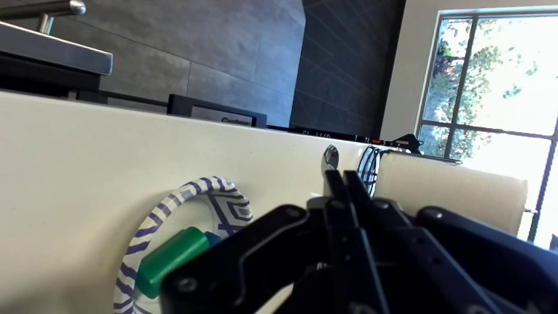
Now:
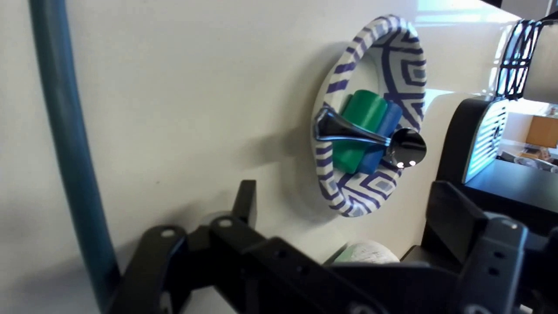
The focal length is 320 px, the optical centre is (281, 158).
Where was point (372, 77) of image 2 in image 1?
[206, 212]
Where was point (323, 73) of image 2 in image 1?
[143, 217]
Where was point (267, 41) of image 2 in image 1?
[79, 201]
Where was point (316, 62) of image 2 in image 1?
[139, 209]
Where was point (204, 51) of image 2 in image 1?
out of view
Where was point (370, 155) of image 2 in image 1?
hidden
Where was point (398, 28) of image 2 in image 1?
[210, 186]
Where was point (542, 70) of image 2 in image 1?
[383, 188]
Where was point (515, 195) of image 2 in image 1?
hidden
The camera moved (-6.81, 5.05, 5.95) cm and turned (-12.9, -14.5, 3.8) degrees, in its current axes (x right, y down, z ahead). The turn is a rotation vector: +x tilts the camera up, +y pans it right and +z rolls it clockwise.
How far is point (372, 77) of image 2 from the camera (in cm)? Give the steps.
In image 1: (206, 212)
Lens distortion: small
With the camera's turn undone = (206, 212) rotated by (12.9, 14.5, -3.8) degrees = (290, 141)
Parallax in x = 290 - 372 = -82 px
Pixels from centre = 290 - 281 = 9 px
Depth = (focal length * move right - pixels from centre * move ahead) / parallax = (320 * (-6.81) - 9 * 5.95) / (-82) = (-2179.2 - 53.55) / (-82) = -2232.75 / (-82) = 27.2 cm
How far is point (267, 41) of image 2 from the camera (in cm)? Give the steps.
In image 1: (79, 201)
Lens distortion: small
With the camera's turn undone = (79, 201) rotated by (12.9, 14.5, -3.8) degrees = (180, 137)
Parallax in y = 137 - 41 = 96 px
Pixels from centre = 137 - 158 = -21 px
Depth = (focal length * move down - pixels from centre * move ahead) / parallax = (320 * 5.05 - (-21) * 5.95) / 96 = (1616 - (-124.95)) / 96 = 1740.95 / 96 = 18.1 cm
